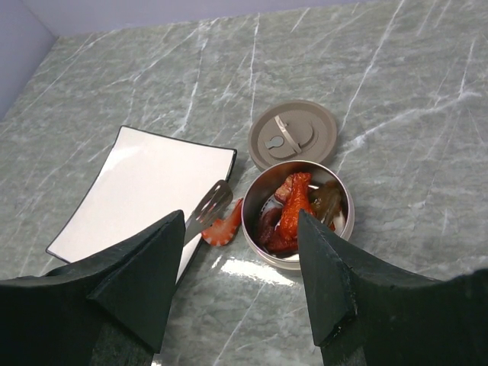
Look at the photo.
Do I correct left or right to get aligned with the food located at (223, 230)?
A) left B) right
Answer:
A
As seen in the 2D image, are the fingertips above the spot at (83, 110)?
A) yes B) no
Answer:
B
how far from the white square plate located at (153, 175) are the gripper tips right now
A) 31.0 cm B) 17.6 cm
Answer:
A
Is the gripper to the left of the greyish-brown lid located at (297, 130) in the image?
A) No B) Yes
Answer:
B
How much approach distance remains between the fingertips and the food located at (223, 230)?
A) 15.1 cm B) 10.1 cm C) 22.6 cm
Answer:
B
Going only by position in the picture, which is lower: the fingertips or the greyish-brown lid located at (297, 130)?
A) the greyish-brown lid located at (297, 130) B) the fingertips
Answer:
B
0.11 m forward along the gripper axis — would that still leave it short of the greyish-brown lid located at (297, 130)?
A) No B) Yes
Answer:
B
